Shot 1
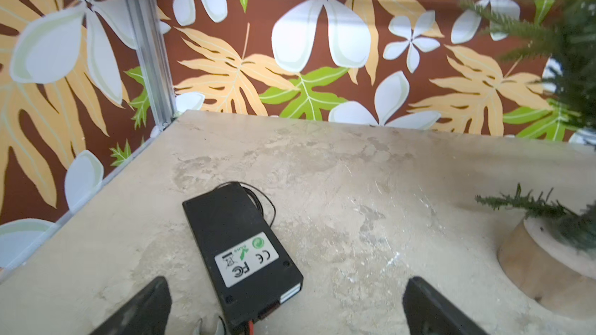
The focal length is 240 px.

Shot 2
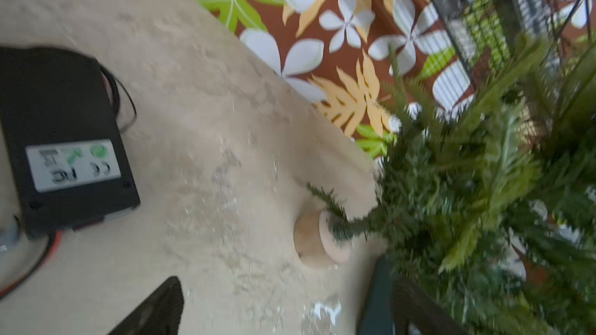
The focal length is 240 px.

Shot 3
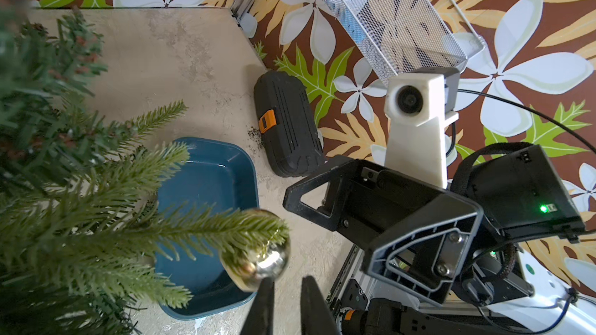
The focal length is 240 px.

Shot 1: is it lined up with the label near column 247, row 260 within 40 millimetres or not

Nope

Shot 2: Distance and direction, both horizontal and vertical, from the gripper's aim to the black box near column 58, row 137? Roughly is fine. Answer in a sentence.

The horizontal and vertical correction to target the black box near column 58, row 137 is 175 millimetres left and 18 millimetres up.

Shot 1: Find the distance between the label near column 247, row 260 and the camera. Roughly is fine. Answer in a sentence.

From where the picture was taken, the label near column 247, row 260 is about 214 millimetres away.

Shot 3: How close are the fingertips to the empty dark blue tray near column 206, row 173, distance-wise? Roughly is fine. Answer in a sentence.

The separation between the fingertips and the empty dark blue tray near column 206, row 173 measures 391 millimetres.

